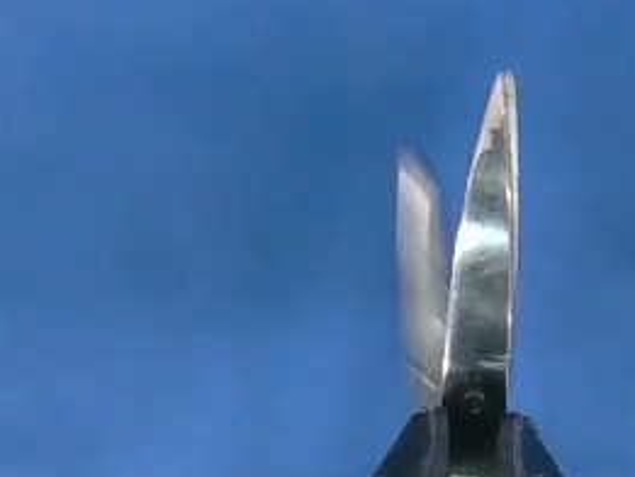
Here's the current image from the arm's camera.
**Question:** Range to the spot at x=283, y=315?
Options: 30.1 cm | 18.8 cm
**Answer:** 18.8 cm

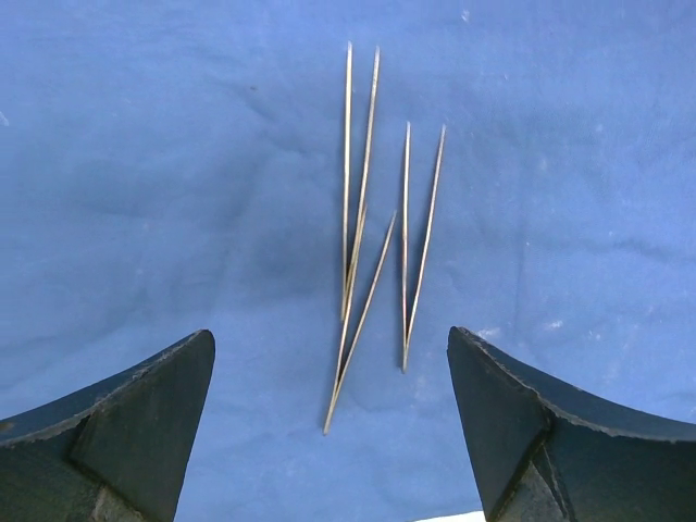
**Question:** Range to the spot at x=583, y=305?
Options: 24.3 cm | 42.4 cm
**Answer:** 24.3 cm

